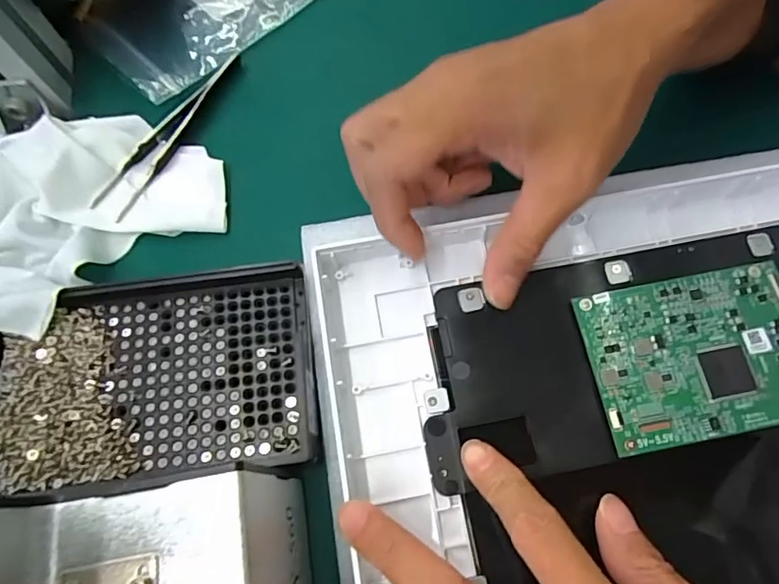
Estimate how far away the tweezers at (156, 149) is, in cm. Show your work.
Edge pixels: (238, 55), (91, 207)
True size across the view ≈ 11.3 cm
Apparent size = √((238 − 91)² + (207 − 55)²) = 211 px
Focal length ≈ 510 px
Depth = focal length × true size / apparent size = 510 × 11.3 / 211 = 27.3 cm
